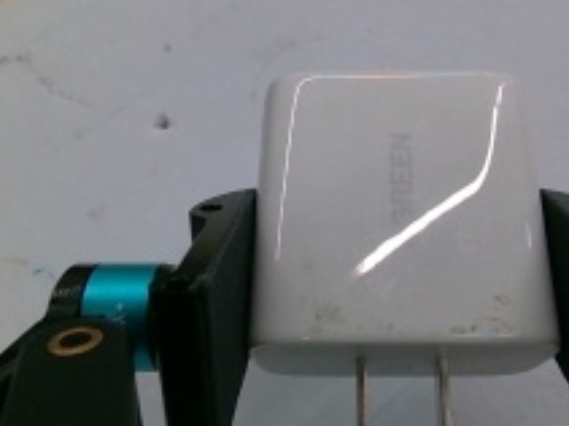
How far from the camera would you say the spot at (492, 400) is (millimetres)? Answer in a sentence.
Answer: The z-distance from the camera to the spot at (492, 400) is 138 millimetres.
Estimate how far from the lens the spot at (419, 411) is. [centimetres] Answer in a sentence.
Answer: Looking through the camera, the spot at (419, 411) is about 14.0 centimetres away.
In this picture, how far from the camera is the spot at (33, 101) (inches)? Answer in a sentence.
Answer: The z-distance from the camera to the spot at (33, 101) is 8.2 inches.
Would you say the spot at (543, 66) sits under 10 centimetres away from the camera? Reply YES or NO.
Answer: NO
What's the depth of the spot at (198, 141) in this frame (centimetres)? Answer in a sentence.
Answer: The spot at (198, 141) lies at roughly 18.9 centimetres from the camera.
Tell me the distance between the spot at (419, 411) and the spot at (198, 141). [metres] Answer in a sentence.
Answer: distance from the spot at (419, 411) to the spot at (198, 141) is roughly 0.105 metres
